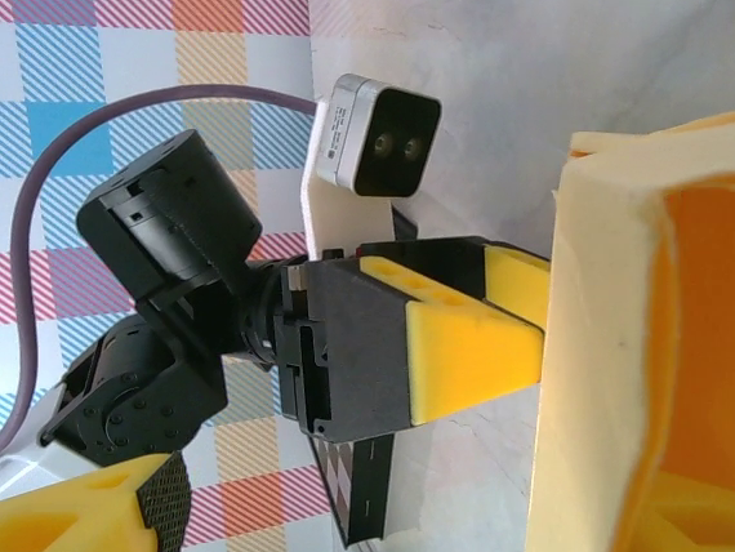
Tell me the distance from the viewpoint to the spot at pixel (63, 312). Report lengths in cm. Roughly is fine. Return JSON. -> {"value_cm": 62}
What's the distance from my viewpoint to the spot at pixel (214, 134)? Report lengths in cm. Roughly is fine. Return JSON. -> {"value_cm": 66}
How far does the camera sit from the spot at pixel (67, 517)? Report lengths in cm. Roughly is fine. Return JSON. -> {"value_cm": 7}
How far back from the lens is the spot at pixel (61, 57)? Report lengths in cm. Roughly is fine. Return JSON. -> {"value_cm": 59}
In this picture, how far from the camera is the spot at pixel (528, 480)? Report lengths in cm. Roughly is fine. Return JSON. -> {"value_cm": 27}
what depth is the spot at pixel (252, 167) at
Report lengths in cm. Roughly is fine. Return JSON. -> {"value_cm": 68}
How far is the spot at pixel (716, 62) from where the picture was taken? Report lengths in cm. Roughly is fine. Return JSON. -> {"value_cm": 16}
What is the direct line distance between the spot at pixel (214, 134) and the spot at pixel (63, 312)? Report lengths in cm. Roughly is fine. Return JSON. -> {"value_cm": 29}
